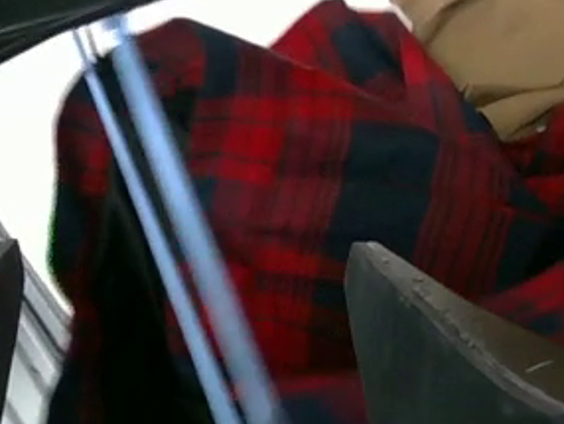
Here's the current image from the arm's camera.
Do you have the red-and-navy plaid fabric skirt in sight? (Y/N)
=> Y
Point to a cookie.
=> No cookie visible
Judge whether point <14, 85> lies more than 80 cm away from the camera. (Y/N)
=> N
